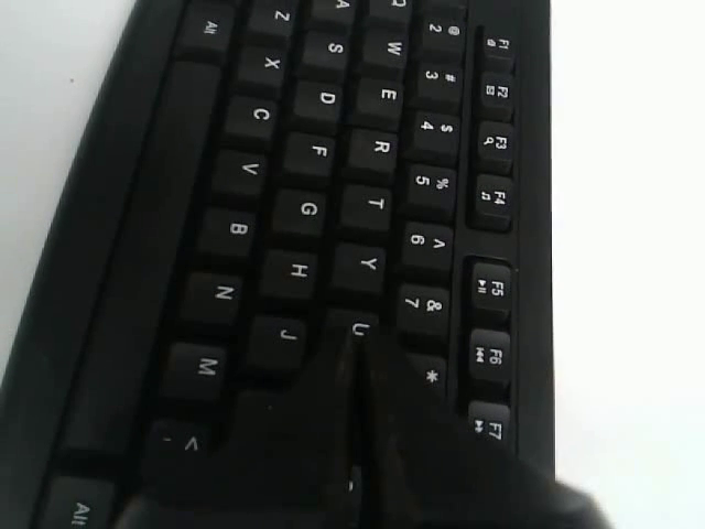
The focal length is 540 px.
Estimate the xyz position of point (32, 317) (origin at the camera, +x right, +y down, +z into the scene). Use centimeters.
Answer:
(-8.3, 2.0, 14.3)

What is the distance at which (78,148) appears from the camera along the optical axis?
165mm

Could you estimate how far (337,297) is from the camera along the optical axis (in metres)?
0.147

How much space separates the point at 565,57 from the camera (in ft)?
0.681

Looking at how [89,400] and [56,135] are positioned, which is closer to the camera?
[89,400]

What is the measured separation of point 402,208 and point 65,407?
101mm

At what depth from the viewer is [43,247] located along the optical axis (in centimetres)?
16.3

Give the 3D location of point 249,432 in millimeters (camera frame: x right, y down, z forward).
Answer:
(-14, 25, 73)

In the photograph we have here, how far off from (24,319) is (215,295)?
5.0 centimetres

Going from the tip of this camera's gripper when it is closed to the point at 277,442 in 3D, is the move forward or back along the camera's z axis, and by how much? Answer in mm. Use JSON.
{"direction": "back", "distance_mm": 51}

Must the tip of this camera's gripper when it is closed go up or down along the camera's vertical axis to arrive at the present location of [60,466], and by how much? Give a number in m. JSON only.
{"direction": "down", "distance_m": 0.018}

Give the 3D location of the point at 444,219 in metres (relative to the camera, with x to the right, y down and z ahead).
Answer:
(0.028, -0.007, 0.161)

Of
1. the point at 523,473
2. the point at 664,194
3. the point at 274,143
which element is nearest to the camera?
the point at 523,473

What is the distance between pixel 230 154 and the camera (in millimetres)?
159

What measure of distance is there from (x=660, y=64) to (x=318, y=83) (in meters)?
0.137

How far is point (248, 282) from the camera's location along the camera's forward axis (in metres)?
0.147

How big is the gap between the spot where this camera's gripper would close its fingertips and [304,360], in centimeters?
2.4

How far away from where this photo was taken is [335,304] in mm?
147

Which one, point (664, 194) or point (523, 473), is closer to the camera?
point (523, 473)

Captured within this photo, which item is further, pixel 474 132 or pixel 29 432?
pixel 474 132

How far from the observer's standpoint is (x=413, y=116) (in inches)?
6.68

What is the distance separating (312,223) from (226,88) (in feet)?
0.173

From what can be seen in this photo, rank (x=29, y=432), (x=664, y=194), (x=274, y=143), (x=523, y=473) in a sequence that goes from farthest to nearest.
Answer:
(x=664, y=194)
(x=274, y=143)
(x=29, y=432)
(x=523, y=473)

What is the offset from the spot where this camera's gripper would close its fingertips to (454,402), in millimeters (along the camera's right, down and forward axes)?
(25, 8, 22)

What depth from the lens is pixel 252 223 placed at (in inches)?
6.01

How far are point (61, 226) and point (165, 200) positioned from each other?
0.098 feet

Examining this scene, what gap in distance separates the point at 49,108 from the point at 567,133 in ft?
0.580
